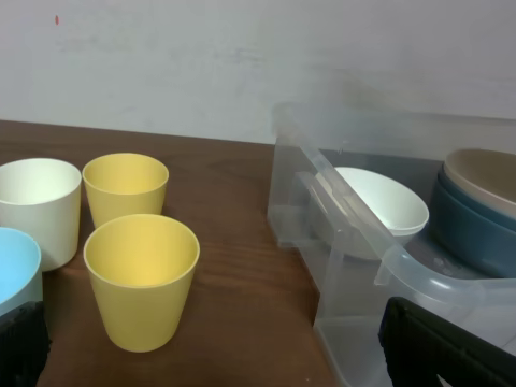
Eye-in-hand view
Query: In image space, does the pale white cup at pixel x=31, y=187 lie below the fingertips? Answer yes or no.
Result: no
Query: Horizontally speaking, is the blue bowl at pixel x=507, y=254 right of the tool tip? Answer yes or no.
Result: yes
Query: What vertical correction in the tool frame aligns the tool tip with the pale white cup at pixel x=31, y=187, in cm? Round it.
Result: 7 centimetres down
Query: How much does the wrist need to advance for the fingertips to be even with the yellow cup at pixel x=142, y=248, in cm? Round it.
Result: about 16 centimetres
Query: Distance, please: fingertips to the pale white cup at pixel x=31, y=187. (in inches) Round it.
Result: about 11 inches
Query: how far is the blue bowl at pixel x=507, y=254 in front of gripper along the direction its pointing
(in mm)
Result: about 205 millimetres
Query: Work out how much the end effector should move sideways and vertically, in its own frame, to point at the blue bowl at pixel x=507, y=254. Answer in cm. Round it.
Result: 29 centimetres right, 13 centimetres down
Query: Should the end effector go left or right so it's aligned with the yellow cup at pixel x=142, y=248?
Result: left
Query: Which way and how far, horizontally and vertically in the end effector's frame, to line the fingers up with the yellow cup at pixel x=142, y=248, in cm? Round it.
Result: 5 centimetres left, 9 centimetres down
